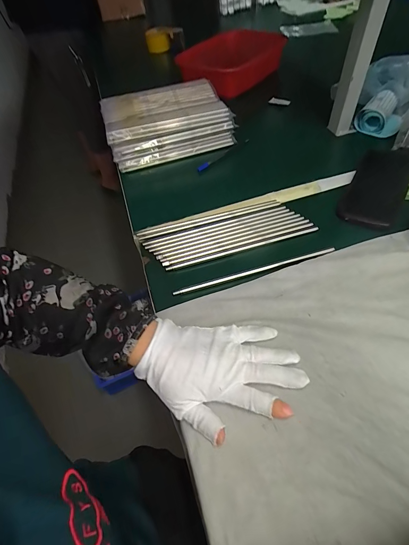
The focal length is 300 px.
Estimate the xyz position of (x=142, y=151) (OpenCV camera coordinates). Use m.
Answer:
(-0.121, -0.235, 0.577)

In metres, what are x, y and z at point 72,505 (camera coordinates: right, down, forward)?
(-0.079, 0.140, 0.180)

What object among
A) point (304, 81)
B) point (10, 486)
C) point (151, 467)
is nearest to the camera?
point (10, 486)

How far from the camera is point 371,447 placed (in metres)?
0.272

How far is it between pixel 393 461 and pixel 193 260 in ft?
1.008

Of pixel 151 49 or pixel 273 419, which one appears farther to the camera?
pixel 151 49

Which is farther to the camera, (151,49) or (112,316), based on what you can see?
(151,49)

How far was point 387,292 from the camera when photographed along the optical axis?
0.370 metres

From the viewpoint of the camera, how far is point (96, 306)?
0.967 ft

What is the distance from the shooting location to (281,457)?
272 mm

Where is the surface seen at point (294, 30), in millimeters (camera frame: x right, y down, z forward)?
(349, -939, 1156)

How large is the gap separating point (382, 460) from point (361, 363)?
0.089 m

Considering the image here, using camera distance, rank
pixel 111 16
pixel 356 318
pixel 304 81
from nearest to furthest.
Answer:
pixel 356 318 → pixel 304 81 → pixel 111 16

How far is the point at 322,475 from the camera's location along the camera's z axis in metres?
0.262

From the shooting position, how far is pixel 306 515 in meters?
0.246

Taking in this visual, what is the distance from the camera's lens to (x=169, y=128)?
1.874 feet

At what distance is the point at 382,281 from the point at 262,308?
16.0 cm

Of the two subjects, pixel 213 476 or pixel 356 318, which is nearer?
pixel 213 476

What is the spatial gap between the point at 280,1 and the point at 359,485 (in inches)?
84.92

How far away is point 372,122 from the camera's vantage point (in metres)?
0.606

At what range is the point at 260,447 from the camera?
27.8 cm

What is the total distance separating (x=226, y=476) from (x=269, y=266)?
0.244 metres
